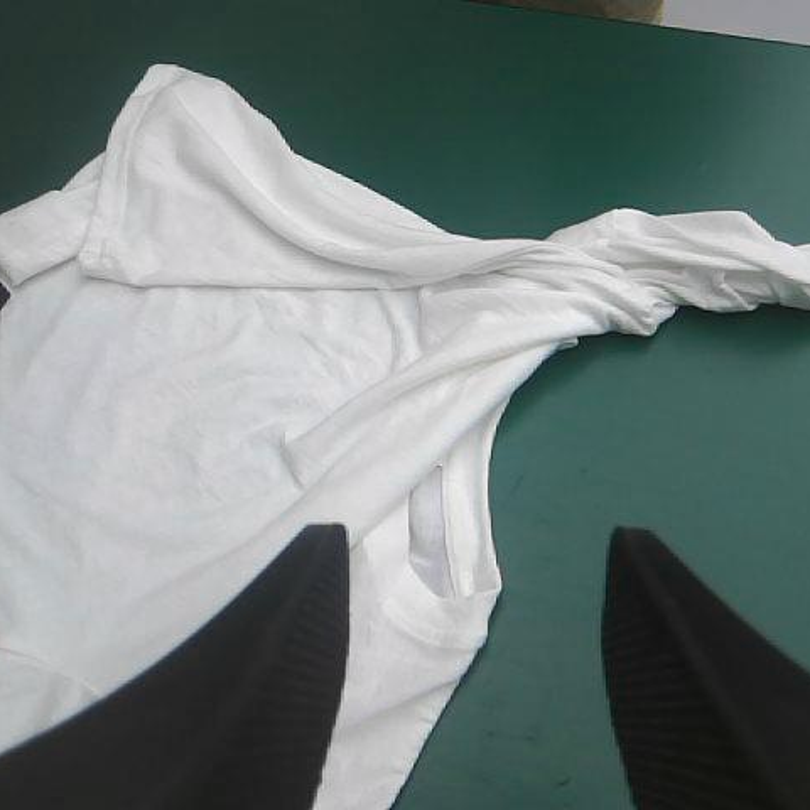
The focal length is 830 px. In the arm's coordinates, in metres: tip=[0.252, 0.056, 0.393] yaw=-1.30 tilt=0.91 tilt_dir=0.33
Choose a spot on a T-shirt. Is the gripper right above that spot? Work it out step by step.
T-shirt: pixel (235, 388)
Where the gripper would land: (515, 786)
Offset right in the picture: about -0.166 m
Offset up in the picture: about 0.211 m
Picture right, in the arm's axes = (cos(yaw), sin(yaw)) = (cos(-1.30), sin(-1.30)) = (0.267, -0.964)
Picture up, in the arm's axes = (-sin(yaw), cos(yaw)) = (0.964, 0.267)
Move = offset right * picture right + offset up * picture up = -0.166 * (0.267, -0.964) + 0.211 * (0.964, 0.267) = (0.159, 0.216) m
New position = tip + move = (0.252, 0.056) + (0.159, 0.216) = (0.411, 0.272) m
Length of the move = sqrt(0.159^2 + 0.216^2) = 0.268 m
Lined up (within 0.02 m)? 0.268 >= 0.02, so no
